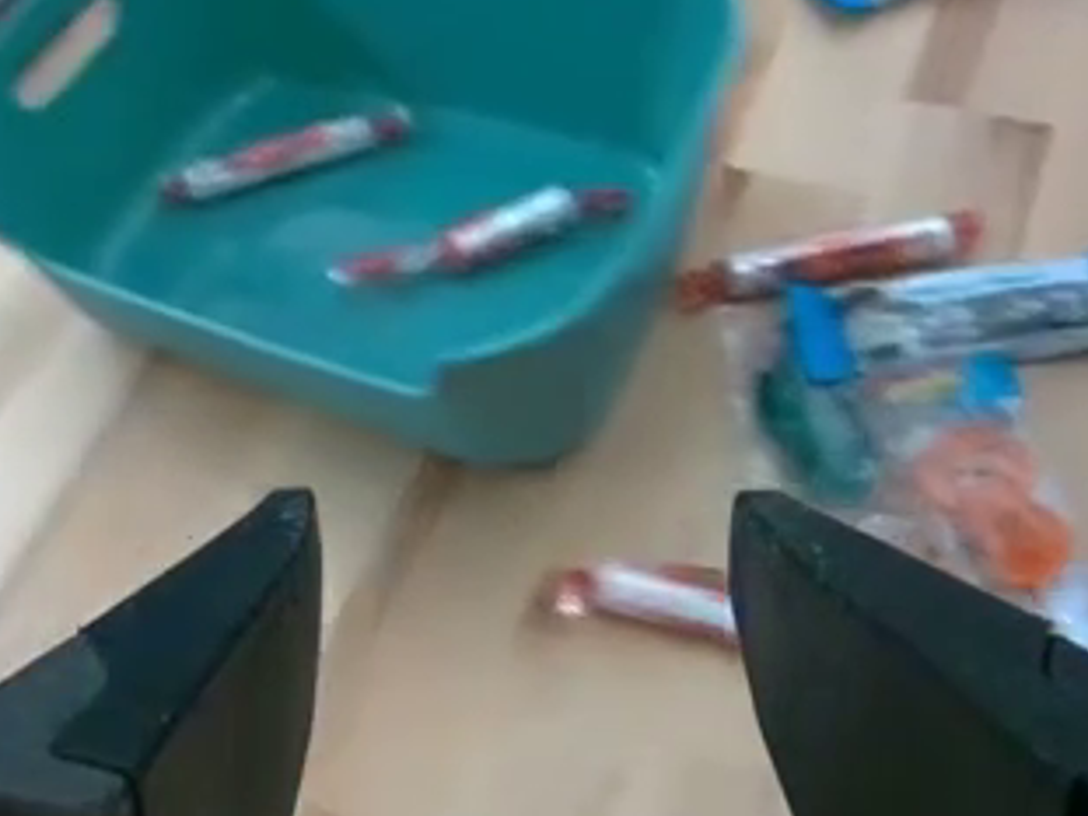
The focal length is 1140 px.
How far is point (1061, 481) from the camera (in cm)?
27.7
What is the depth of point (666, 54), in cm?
31.8
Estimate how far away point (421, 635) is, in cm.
28.4
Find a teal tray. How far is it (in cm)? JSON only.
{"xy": [271, 1], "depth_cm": 38.3}
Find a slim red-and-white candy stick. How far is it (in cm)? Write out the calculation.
Position in the image: (334, 138)
Edge pixels: (162, 193), (406, 117)
Apparent span = sqrt((406 - 162)^2 + (193 - 117)^2) = 256 px
Real span ≈ 8.5 cm
Depth = focal length * real span / apparent span = 1140 * 8.5 / 256 = 37.9 cm
